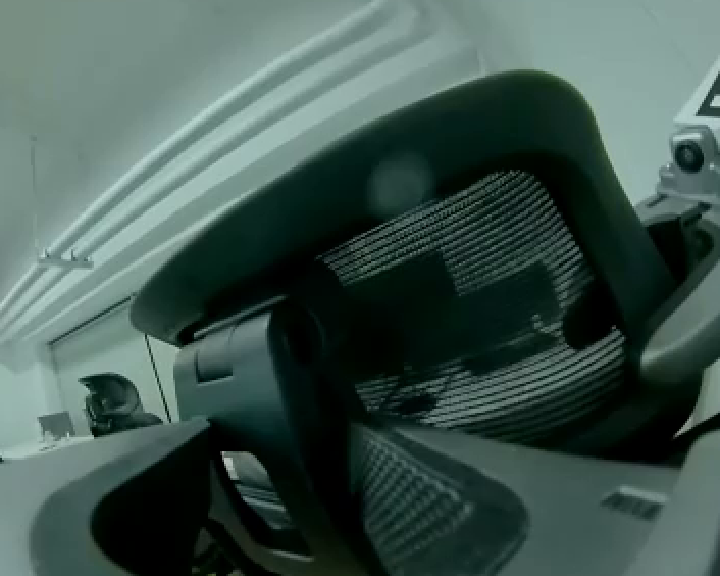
(1) Please determine how far apart the surface at <11, 393> and the surface at <21, 329> are. In feet, please. Use a full sentence.
Solution: The vector from the surface at <11, 393> to the surface at <21, 329> has a length of 3.0 feet.
(2) Tell me the distance from the viewpoint to the surface at <117, 58>. In feet, please. Use a full sentence.
Solution: Judging by eye, the surface at <117, 58> is 4.2 feet from the camera.
(3) What distance is the surface at <11, 393> from the camera at in feet? Use a full sentence.
Solution: Judging by eye, the surface at <11, 393> is 6.7 feet from the camera.
(4) Give the depth of the surface at <21, 329> relative to the camera. In feet, please. Use a full sentence.
Solution: Along the camera's viewing axis, the surface at <21, 329> is 6.7 feet out.
(5) Given 12 feet, is the surface at <162, 407> nearer the camera than that? Write 1 for yes and 0 for no.
Solution: 1
(6) depth from camera for the surface at <143, 225>
In feet, please. Use a full sentence.
Solution: In this image, the depth of the surface at <143, 225> is roughly 5.2 feet.
